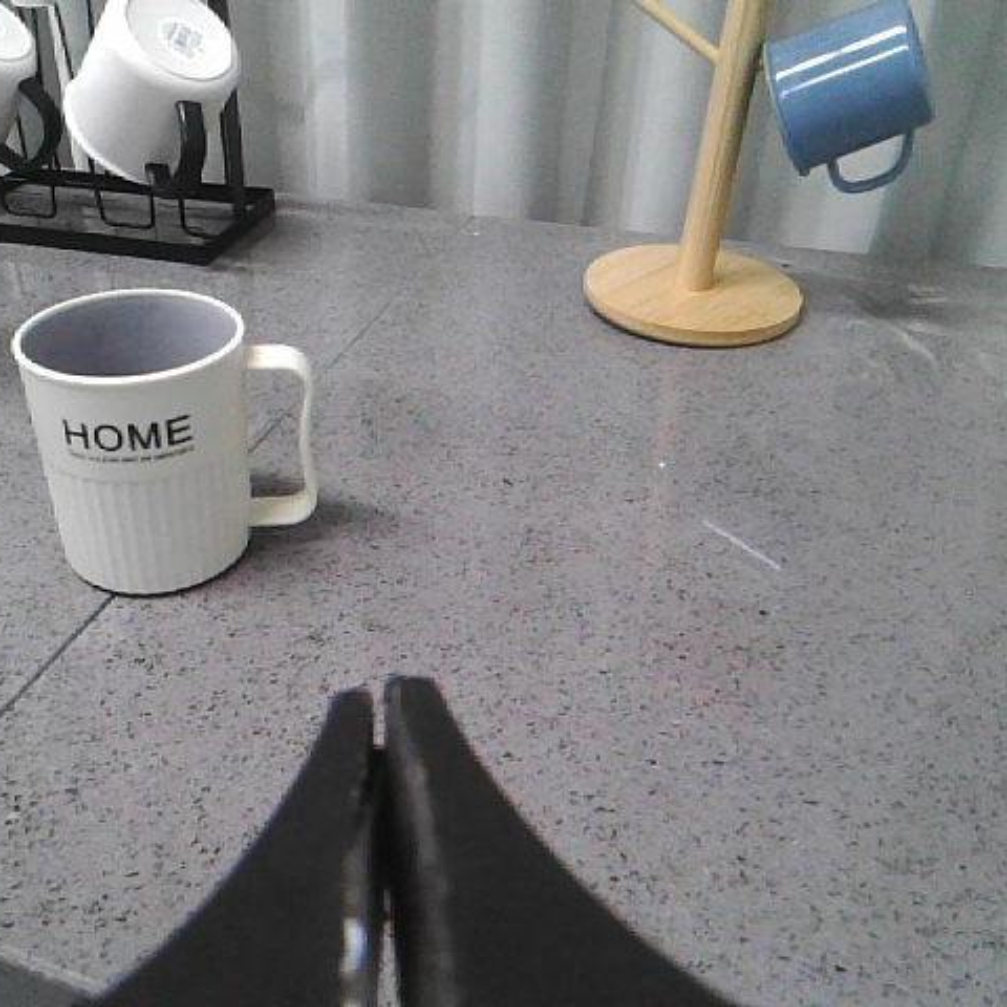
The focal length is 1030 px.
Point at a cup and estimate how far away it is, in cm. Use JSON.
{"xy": [118, 408], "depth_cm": 35.1}
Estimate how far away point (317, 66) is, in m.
0.794
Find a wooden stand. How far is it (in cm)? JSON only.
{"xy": [693, 292], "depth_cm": 62.0}
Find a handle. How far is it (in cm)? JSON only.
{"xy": [286, 508], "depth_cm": 42.4}
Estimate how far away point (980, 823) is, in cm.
31.0
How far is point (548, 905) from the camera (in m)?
0.072
